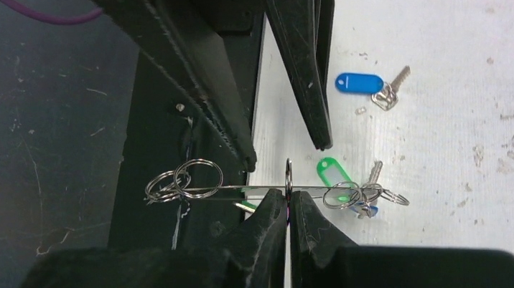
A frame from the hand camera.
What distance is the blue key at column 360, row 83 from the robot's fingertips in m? 0.209
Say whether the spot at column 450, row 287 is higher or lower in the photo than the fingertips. lower
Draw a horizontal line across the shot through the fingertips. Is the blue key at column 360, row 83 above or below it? above
